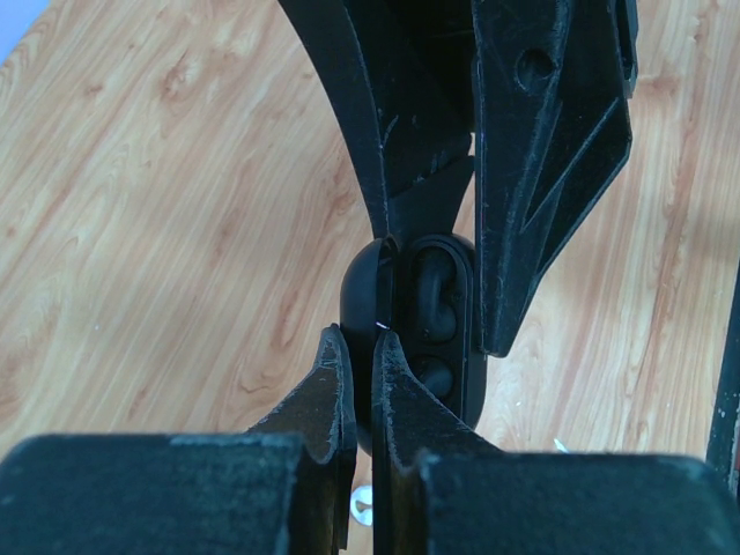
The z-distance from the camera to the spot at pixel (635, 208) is 470mm.
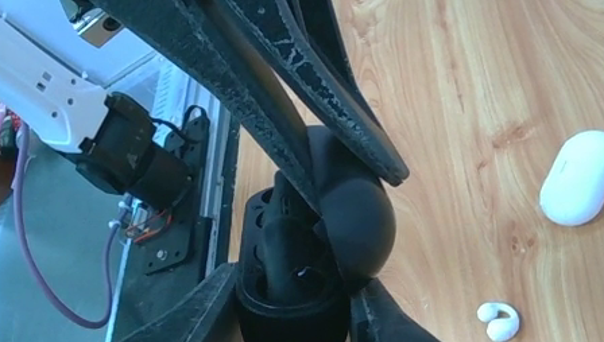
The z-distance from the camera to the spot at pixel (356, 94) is 142mm.
